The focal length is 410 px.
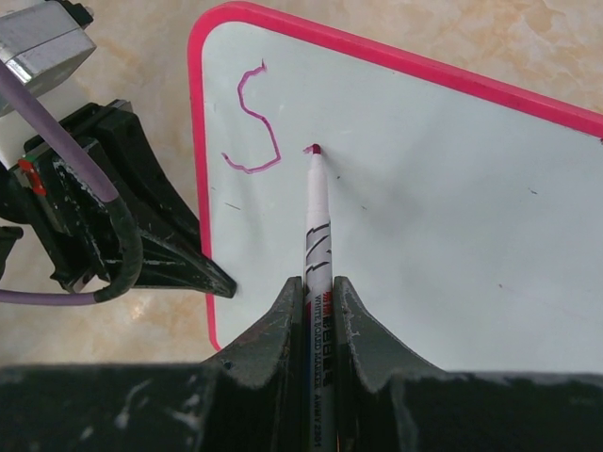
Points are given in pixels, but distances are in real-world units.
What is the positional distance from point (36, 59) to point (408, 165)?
16.0 cm

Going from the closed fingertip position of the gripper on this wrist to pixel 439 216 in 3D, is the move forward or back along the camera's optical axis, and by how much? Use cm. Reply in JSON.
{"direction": "forward", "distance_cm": 2.8}

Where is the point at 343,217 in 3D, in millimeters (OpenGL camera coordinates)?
(21, 4, -198)

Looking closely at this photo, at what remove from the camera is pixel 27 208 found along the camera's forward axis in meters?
0.223

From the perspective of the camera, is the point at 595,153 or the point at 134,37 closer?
the point at 595,153

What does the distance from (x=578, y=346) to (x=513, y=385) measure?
20.2cm

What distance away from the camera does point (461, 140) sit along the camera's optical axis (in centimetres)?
15.2

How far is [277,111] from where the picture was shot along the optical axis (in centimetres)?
17.8

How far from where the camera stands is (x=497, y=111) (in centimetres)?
14.0

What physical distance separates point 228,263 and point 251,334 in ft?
0.560

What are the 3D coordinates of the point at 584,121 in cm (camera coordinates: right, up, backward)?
(9.7, 3.6, -13.1)

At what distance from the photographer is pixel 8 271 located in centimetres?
41.2

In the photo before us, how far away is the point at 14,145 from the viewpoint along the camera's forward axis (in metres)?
0.204

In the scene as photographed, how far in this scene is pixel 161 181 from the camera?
256 mm

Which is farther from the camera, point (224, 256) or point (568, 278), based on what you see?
point (224, 256)

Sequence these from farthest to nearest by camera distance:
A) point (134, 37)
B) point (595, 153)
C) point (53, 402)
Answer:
point (134, 37)
point (595, 153)
point (53, 402)

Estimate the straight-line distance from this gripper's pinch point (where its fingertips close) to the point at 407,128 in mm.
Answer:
70

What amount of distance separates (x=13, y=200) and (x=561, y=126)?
0.896 feet

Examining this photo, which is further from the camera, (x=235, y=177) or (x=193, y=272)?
(x=193, y=272)

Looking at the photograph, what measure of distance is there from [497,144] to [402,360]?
0.352ft

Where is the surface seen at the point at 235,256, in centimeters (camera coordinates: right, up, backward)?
(-3.9, -1.9, -25.0)

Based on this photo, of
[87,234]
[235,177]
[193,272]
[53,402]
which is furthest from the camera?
[193,272]

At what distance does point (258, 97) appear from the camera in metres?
0.177

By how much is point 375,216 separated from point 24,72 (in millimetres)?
159

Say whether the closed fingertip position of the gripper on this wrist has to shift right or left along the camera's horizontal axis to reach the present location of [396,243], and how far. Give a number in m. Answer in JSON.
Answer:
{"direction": "right", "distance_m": 0.038}

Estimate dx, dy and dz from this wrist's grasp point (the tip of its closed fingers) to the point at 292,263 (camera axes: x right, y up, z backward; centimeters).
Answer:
(-1.2, 0.1, -8.0)

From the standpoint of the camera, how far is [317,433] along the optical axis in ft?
0.309
